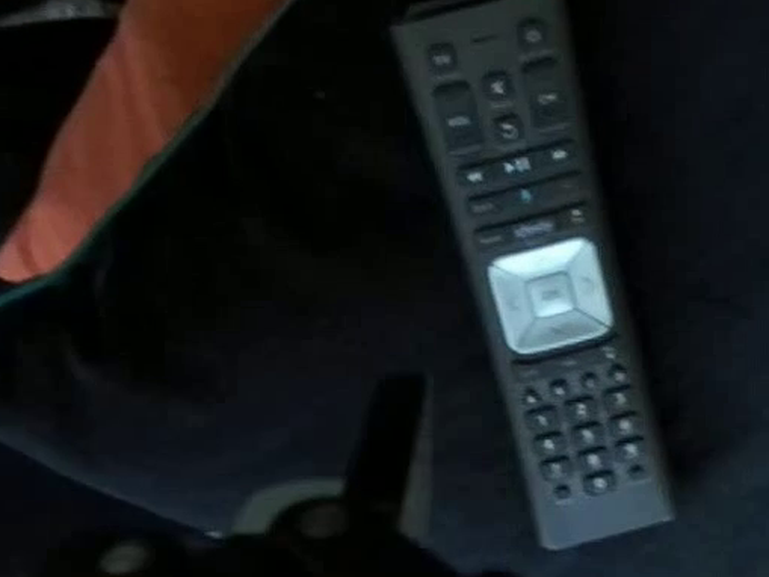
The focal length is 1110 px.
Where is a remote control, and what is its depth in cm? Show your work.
Position in the image: (482, 43)
Opposite edges: (471, 282), (611, 244)
Span in pixels = sqrt((611 - 471)^2 + (282 - 244)^2) = 145 px
True span ≈ 4.4 cm
Depth = focal length * true span / span in pixels = 1110 * 4.4 / 145 = 33.7 cm
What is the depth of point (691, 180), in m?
0.352
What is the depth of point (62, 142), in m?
0.513
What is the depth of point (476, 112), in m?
0.320
